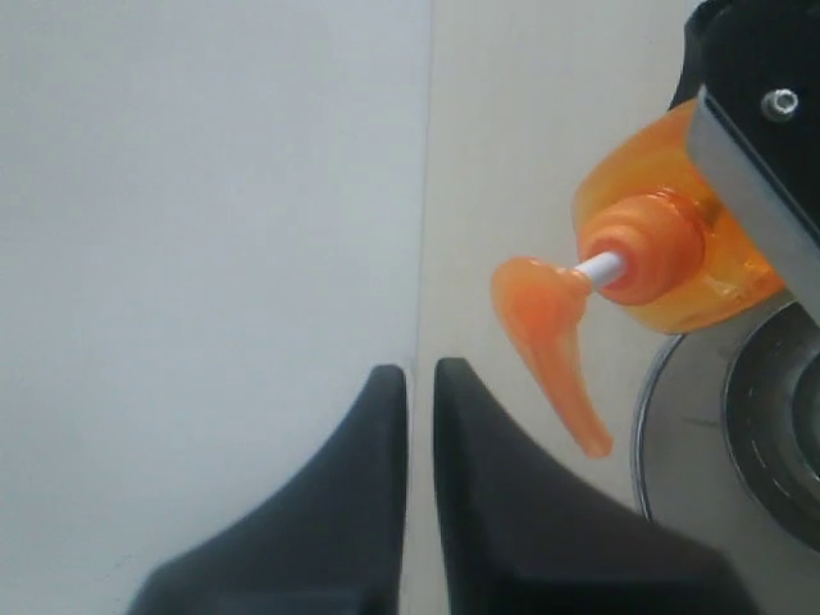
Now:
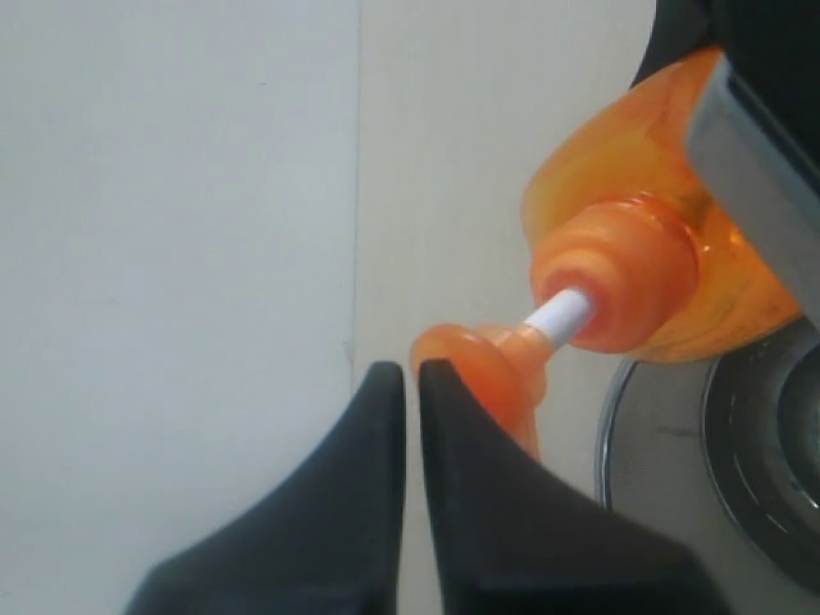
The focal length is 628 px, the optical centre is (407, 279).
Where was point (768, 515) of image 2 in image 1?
[781, 491]
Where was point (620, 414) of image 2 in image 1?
[653, 404]
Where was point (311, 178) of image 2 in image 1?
[384, 206]
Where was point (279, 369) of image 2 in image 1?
[353, 371]
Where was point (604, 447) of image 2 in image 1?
[639, 432]
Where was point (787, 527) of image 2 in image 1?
[798, 501]
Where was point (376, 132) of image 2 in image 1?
[441, 166]
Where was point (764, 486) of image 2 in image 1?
[778, 466]
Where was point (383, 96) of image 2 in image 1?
[449, 136]
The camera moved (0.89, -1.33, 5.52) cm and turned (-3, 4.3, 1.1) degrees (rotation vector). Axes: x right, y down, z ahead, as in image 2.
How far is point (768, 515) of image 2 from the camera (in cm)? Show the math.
Same point in image 1: (781, 491)
Lens distortion: small
Without the rotation = (781, 491) rotated by (3, -4.3, -1.1) degrees = (718, 441)
Parallax in y = 441 - 515 = -74 px
Pixels from centre = 441 - 279 = 162 px
Depth = (focal length * move down - pixels from centre * move ahead) / parallax = (628 * (-1.33) - 162 * 5.52) / (-74) = (-835.24 - 894.24) / (-74) = -1729.48 / (-74) = 23.4 cm
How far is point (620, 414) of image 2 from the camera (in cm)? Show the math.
Same point in image 1: (653, 404)
Lens distortion: small
Without the rotation = (653, 404) rotated by (3, -4.3, -1.1) degrees = (600, 363)
Parallax in y = 363 - 414 = -51 px
Pixels from centre = 363 - 279 = 84 px
Depth = (focal length * move down - pixels from centre * move ahead) / parallax = (628 * (-1.33) - 84 * 5.52) / (-51) = (-835.24 - 463.68) / (-51) = -1298.92 / (-51) = 25.5 cm
